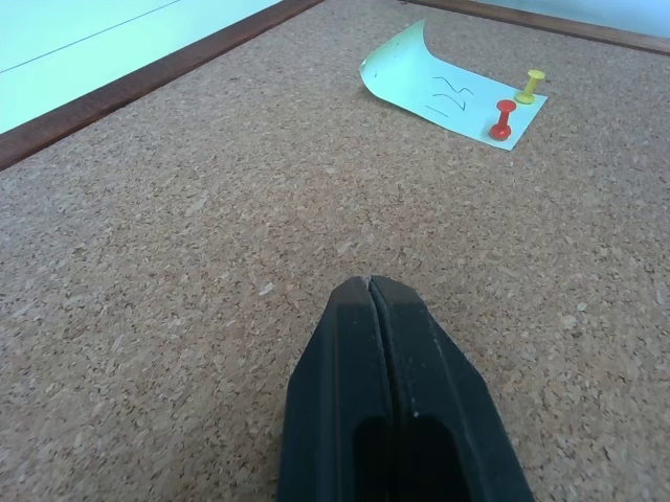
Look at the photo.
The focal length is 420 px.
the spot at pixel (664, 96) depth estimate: 0.182m
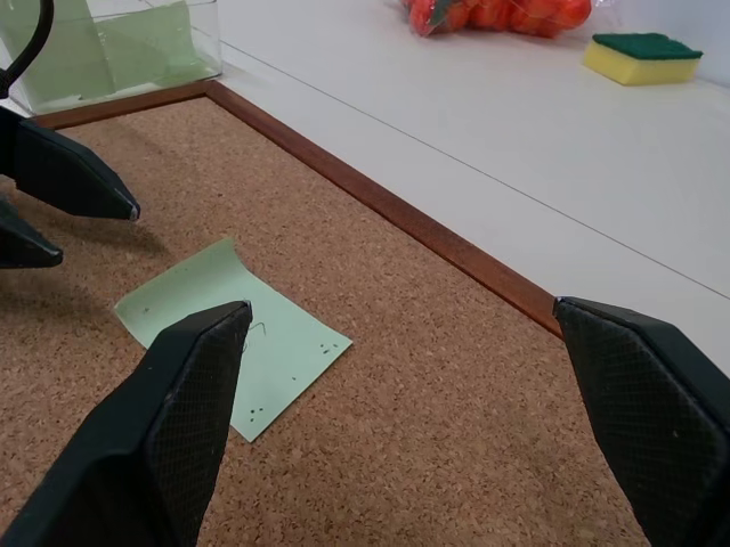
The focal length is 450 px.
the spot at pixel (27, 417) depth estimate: 0.133m
